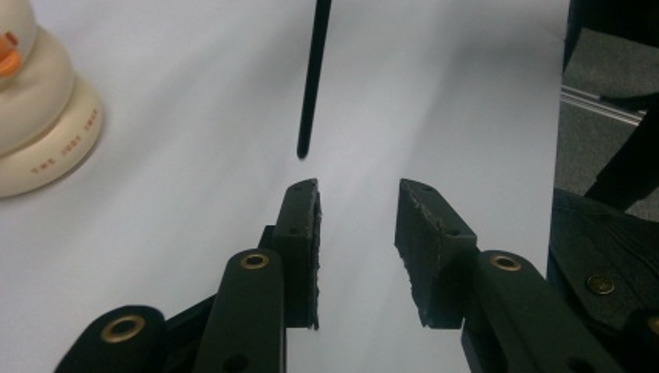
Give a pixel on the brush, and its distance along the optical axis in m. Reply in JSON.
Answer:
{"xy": [313, 76], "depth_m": 0.268}

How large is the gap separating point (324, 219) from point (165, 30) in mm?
228

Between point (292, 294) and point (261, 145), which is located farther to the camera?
point (261, 145)

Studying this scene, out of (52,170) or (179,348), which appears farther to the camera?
(52,170)

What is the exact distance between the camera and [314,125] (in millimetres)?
248

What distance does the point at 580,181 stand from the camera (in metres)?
1.079

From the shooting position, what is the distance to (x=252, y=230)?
0.203 m

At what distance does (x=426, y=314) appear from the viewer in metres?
0.080

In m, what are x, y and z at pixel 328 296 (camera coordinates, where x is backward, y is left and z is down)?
(-0.186, 0.001, 0.060)

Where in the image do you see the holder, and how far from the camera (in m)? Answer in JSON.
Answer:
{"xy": [39, 117], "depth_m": 0.181}

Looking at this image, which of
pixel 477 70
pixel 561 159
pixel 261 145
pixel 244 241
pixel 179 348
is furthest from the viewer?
pixel 561 159

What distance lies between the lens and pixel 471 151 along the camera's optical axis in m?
0.242

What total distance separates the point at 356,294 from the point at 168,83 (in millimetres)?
213

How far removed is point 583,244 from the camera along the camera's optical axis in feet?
0.989

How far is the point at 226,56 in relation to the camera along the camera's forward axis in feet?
0.921

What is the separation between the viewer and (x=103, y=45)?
0.281 metres

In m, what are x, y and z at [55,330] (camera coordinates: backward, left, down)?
(-0.170, 0.140, 0.073)

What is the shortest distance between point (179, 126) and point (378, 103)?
5.84 inches

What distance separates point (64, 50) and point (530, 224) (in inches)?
12.07
